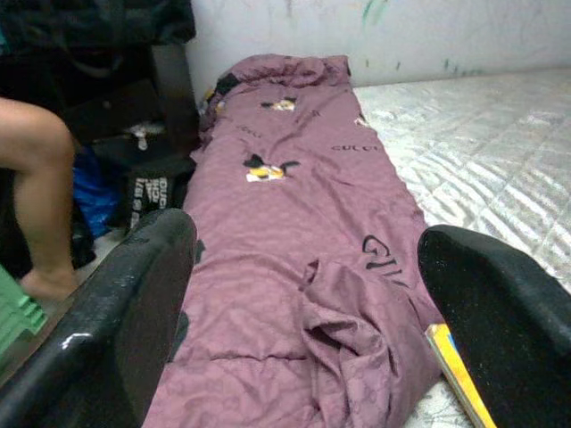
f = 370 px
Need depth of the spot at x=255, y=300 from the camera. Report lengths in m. Approx. 0.419 metres
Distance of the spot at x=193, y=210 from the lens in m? Approx. 0.653 metres
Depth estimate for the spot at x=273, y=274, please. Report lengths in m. Approx. 0.461 metres
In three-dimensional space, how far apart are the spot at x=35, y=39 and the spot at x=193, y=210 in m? Approx. 0.669 metres
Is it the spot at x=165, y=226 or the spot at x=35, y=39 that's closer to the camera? The spot at x=165, y=226
